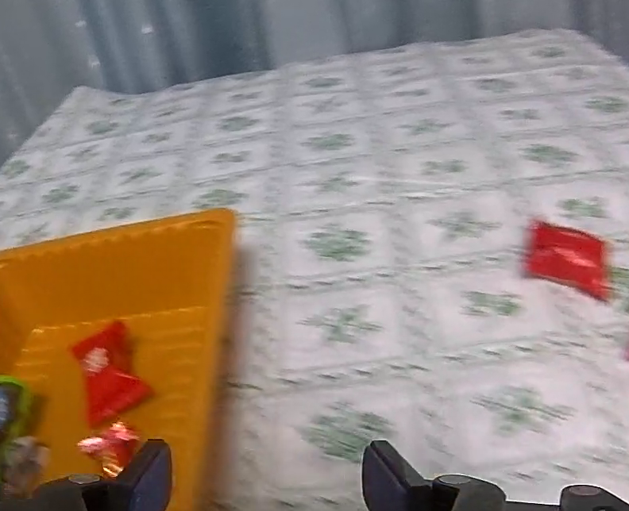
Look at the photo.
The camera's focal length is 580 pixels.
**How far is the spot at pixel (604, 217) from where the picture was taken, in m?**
Approx. 0.432 metres

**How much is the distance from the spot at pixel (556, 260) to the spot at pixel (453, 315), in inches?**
Approx. 3.1 inches

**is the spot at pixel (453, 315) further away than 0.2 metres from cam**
Yes

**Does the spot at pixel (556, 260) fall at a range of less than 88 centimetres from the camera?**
Yes

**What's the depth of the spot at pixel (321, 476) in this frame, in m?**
Approx. 0.302 metres

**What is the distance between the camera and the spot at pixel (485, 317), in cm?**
Approx. 37.5 centimetres

